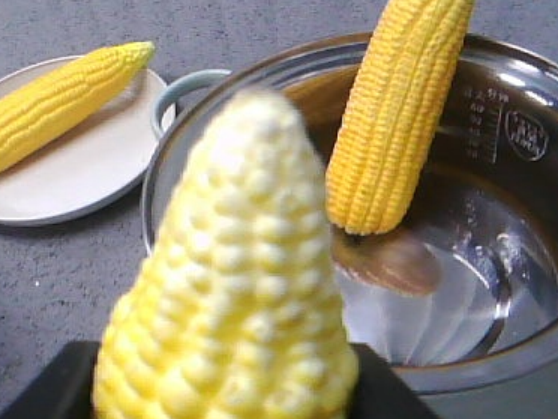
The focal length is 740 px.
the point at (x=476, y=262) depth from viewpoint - 43 cm.
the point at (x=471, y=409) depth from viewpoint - 28 cm.
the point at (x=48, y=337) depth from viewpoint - 47 cm.
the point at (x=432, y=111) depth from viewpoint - 40 cm.
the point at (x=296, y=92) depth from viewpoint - 43 cm.
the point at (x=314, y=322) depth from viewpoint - 9 cm.
